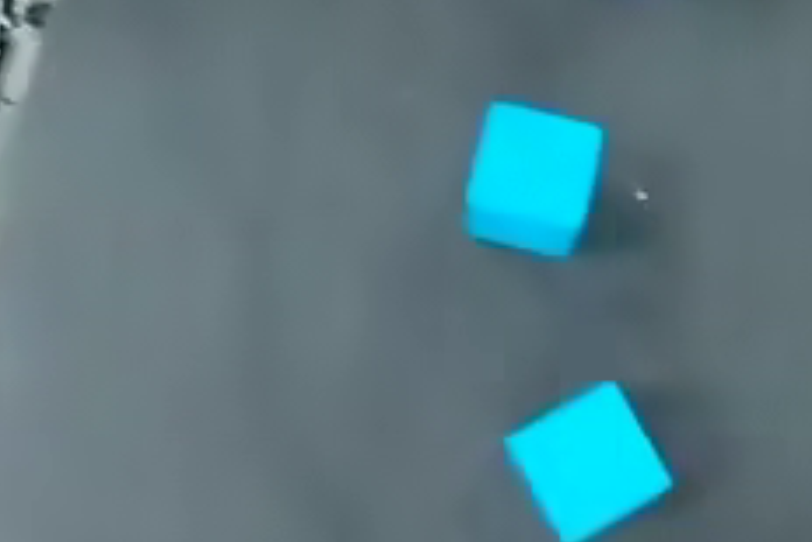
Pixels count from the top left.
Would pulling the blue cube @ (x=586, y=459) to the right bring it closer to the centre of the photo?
no

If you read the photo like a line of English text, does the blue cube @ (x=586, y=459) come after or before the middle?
after

